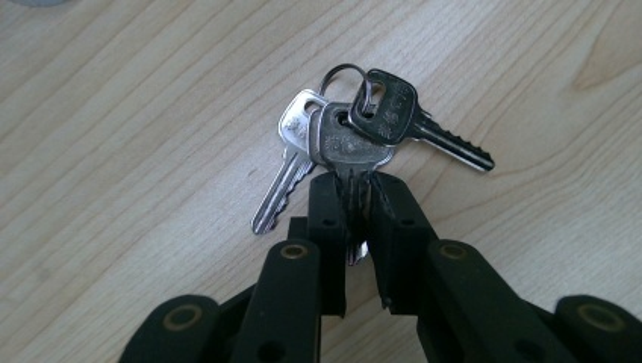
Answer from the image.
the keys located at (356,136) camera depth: 9 cm
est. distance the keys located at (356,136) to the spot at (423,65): 4 cm
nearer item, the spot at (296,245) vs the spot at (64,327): the spot at (296,245)
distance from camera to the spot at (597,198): 11 cm
